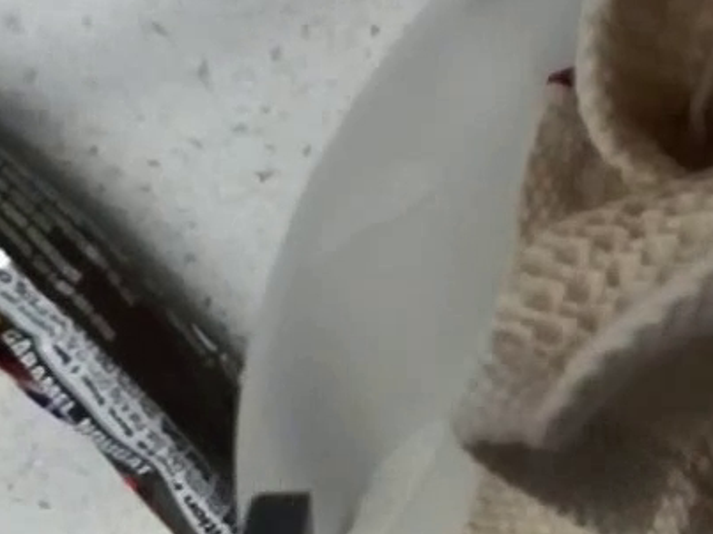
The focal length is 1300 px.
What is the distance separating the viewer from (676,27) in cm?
18.1

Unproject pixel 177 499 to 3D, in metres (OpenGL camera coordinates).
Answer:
(-0.034, -0.045, -0.246)

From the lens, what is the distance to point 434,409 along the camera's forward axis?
22.3 cm

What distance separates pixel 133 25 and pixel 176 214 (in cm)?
3.6

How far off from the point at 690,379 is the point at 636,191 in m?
0.029

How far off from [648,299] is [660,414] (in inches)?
1.89

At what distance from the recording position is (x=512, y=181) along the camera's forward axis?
0.710 feet

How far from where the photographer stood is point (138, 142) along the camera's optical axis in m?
0.245

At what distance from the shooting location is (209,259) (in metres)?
0.254

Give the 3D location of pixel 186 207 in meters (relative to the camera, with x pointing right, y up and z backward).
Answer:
(-0.032, 0.011, -0.250)

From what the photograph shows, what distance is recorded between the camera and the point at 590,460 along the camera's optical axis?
0.182 m

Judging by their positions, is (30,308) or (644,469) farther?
(30,308)

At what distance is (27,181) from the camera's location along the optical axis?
0.234 metres

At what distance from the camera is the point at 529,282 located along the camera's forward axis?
0.178 meters

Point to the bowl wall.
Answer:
(377, 197)

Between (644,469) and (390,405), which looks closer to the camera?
(644,469)

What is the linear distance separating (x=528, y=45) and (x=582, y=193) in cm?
3.1

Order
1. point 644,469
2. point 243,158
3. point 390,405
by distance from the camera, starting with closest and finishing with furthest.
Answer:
point 644,469 < point 390,405 < point 243,158
